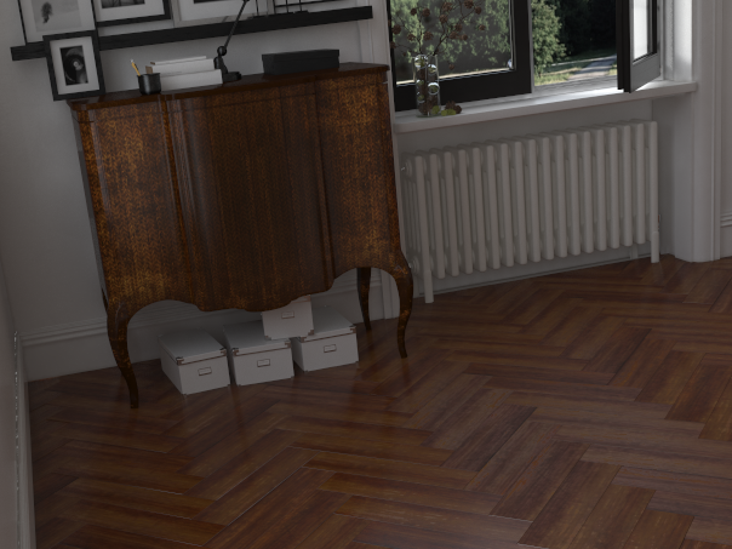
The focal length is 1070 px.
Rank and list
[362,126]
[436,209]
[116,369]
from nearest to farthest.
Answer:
[362,126] → [116,369] → [436,209]

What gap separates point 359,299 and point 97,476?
5.70 ft

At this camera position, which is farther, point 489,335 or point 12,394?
point 489,335

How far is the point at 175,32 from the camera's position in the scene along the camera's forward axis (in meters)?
4.43

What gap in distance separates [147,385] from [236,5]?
1.66 meters

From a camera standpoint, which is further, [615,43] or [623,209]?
[615,43]

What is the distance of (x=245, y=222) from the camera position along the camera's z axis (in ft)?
13.6

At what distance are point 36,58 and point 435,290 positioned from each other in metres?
2.30

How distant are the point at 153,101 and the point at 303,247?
2.63ft

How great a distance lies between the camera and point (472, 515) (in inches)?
122

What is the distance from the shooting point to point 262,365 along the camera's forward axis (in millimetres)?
4390

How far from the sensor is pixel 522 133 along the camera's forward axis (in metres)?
5.61

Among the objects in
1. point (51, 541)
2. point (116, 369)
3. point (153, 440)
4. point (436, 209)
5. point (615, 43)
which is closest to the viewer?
point (51, 541)

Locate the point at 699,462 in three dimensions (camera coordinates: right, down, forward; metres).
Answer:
(1.02, 0.58, 3.34)

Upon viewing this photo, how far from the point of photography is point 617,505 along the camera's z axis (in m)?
3.10

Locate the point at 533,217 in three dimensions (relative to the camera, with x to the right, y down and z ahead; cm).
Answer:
(83, -28, 543)

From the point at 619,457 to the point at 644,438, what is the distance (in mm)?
172

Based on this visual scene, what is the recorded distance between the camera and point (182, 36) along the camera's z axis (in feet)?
14.6

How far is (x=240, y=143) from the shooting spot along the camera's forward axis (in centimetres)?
407

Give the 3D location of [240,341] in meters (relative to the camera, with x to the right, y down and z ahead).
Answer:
(-0.52, 0.28, 4.46)

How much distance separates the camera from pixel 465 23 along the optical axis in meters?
5.29

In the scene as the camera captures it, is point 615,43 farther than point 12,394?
Yes

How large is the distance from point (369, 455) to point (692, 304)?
6.62ft
